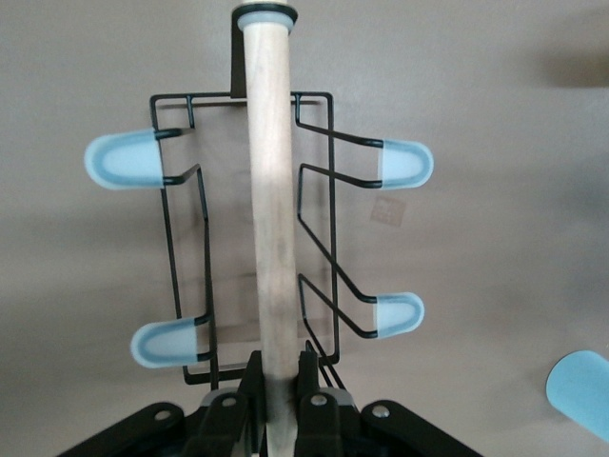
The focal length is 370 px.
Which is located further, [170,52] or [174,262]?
[174,262]

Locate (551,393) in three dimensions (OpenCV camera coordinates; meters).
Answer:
(0.267, 0.176, 0.399)

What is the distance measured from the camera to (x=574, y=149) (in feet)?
1.16

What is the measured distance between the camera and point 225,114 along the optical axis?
0.974 feet

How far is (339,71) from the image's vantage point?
0.30 meters

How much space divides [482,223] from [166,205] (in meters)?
0.29

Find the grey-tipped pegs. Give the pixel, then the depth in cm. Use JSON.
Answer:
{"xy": [125, 158], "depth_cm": 13.5}

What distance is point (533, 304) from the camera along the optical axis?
0.38 metres

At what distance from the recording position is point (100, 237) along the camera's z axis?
30.1 centimetres

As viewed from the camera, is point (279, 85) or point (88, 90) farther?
point (88, 90)

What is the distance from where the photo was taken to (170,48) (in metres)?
0.28

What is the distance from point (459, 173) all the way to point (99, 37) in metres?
0.32

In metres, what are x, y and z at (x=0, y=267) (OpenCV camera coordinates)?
(-0.246, 0.028, 0.293)

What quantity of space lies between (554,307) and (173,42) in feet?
1.44

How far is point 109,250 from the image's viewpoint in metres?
0.30

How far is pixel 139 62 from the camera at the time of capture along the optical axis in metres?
0.28

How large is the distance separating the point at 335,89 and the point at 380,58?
46 mm

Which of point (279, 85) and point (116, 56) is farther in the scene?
point (116, 56)
